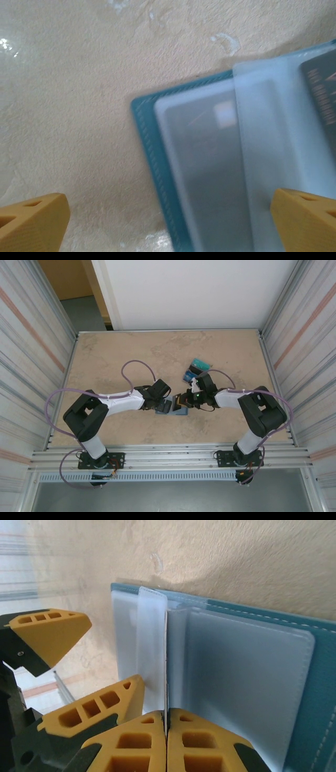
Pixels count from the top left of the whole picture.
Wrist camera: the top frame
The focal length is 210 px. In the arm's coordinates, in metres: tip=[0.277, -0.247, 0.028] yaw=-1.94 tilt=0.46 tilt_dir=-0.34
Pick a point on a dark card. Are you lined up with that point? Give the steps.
Dark card: pixel (321, 89)
Going straight down, the gripper lands at: (168, 192)
Offset right in the image: about 0.068 m
Offset up in the image: about 0.051 m
Image right, in the arm's axes = (cos(yaw), sin(yaw)) = (cos(-1.94), sin(-1.94)) = (-0.361, -0.933)
Image up, in the arm's axes = (-sin(yaw), cos(yaw)) = (0.933, -0.361)
Move = offset right * image right + offset up * image up = 0.068 * (-0.361, -0.933) + 0.051 * (0.933, -0.361) = (0.023, -0.082) m
New position = tip + move = (0.277, -0.247) + (0.023, -0.082) = (0.300, -0.329) m
Distance to move = sqrt(0.023^2 + (-0.082)^2) = 0.085 m
Lined up (within 0.02 m)? 0.085 >= 0.02, so no
